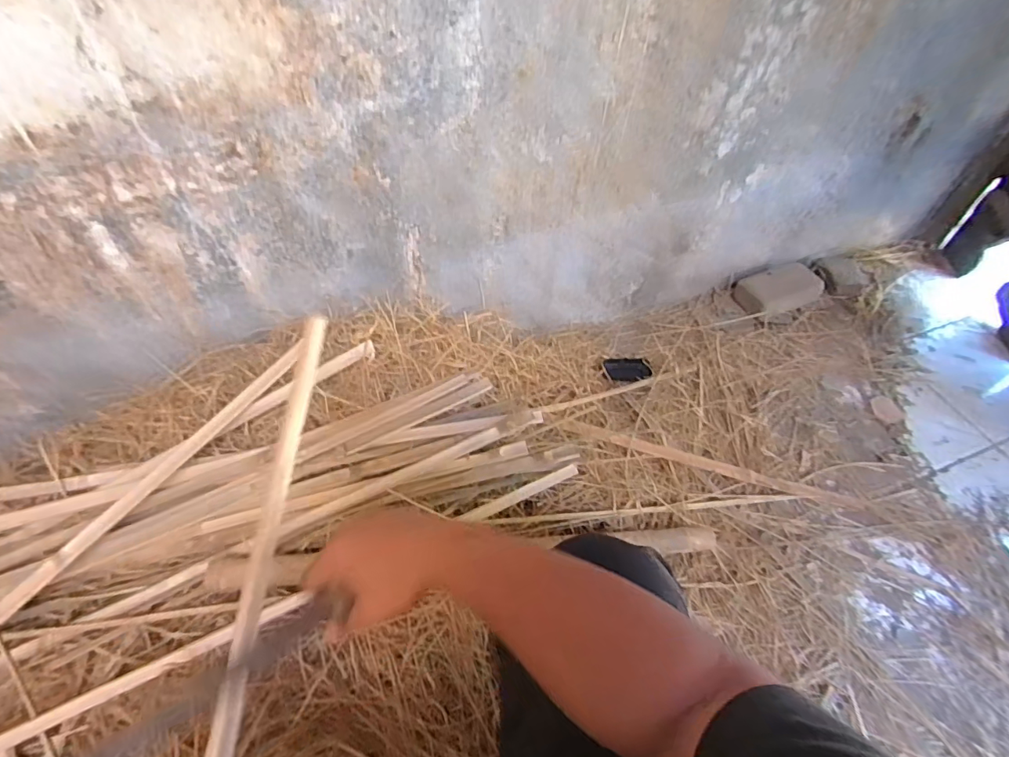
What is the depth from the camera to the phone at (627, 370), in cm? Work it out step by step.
Edge pixels: (603, 370), (652, 370)
Physical span across the line of sight: about 11.2 cm
Span in the image = 652 - 603 = 49 px
Focal length: about 500 px
Distance from the camera = focal length * physical span / span in the image = 500 * 11.2 / 49 = 114.3 cm
